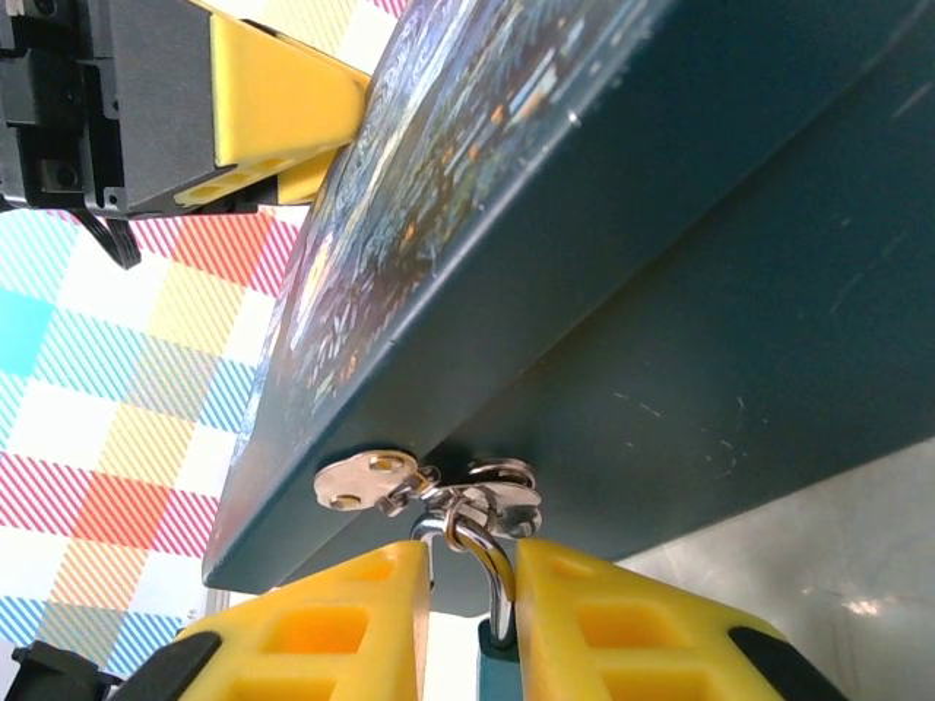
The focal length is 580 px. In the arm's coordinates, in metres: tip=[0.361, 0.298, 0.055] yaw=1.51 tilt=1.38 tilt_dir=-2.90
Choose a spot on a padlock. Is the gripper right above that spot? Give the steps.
Padlock: at (497, 586)
Spot straight below the gripper: (469, 568)
Offset right in the picture ≈ 0.004 m
Offset up in the picture ≈ -0.003 m
Picture right, in the arm's axes = (cos(yaw), sin(yaw)) = (cos(1.51), sin(1.51)) = (0.061, 0.998)
Picture up, in the arm's axes = (-sin(yaw), cos(yaw)) = (-0.998, 0.061)
Move = offset right * picture right + offset up * picture up = 0.004 * (0.061, 0.998) + (-0.003) * (-0.998, 0.061) = (0.003, 0.004) m
Target = tip + move = (0.361, 0.298) + (0.003, 0.004) = (0.364, 0.302) m
Length of the move = sqrt(0.003^2 + 0.004^2) = 0.005 m
Lined up (within 0.02 m)? 0.005 < 0.02, so yes
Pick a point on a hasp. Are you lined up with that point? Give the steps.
Hasp: at (490, 489)
Spot straight below the gripper: (469, 568)
Offset right in the picture ≈ 0.012 m
Offset up in the picture ≈ 0.008 m
Picture right, in the arm's axes = (cos(yaw), sin(yaw)) = (cos(1.51), sin(1.51)) = (0.061, 0.998)
Picture up, in the arm's axes = (-sin(yaw), cos(yaw)) = (-0.998, 0.061)
Move = offset right * picture right + offset up * picture up = 0.012 * (0.061, 0.998) + 0.008 * (-0.998, 0.061) = (-0.007, 0.012) m
Target = tip + move = (0.361, 0.298) + (-0.007, 0.012) = (0.354, 0.310) m
Length of the move = sqrt((-0.007)^2 + 0.012^2) = 0.014 m
Lined up (within 0.02 m)? 0.014 < 0.02, so yes
